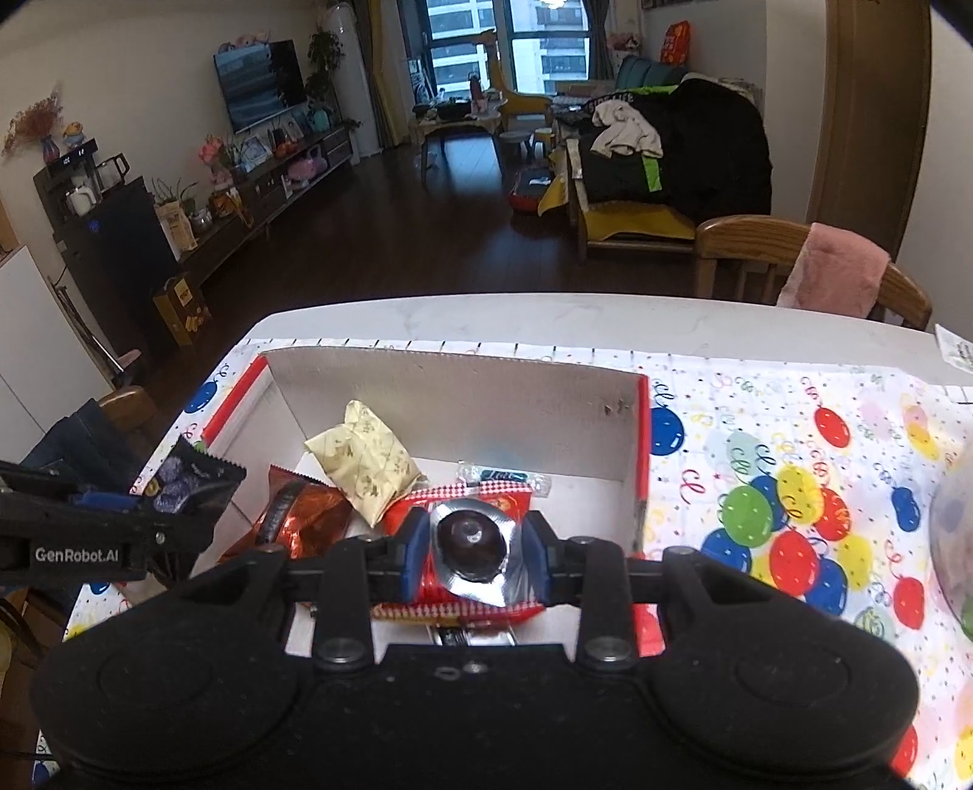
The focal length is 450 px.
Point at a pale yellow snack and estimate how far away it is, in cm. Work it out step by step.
Pixel: (359, 454)
Edges: (336, 426), (397, 498)
Size in pixels = √((397 − 336)² + (498 − 426)²) = 94 px
Actual size ≈ 6.4 cm
Distance = focal length × actual size ÷ size in pixels = 450 × 6.4 ÷ 94 = 30.6 cm
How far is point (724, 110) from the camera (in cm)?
126.4
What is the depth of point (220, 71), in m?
2.151
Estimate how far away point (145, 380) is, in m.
1.824
